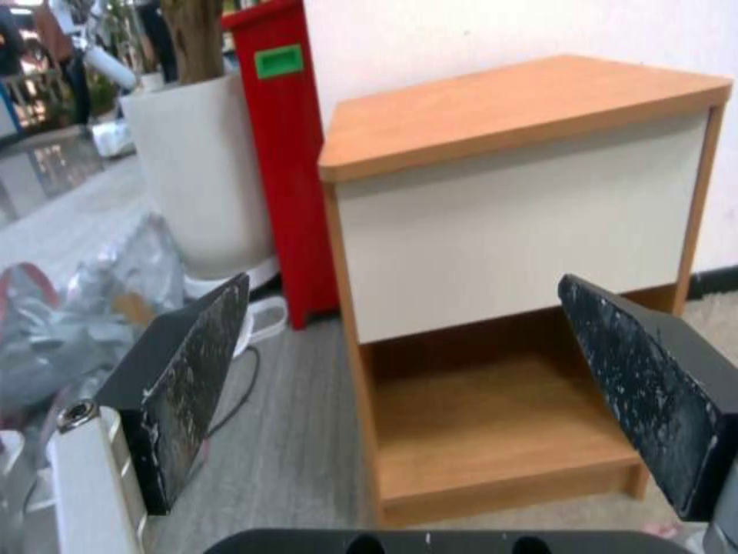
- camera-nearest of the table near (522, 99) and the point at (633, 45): table near (522, 99)
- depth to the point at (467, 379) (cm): 66.7
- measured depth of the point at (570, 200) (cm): 37.6
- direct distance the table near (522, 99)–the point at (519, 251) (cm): 12.8
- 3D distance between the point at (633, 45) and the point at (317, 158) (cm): 62.6
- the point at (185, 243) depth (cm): 100.4
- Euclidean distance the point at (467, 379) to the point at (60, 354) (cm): 66.2
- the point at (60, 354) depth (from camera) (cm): 57.5
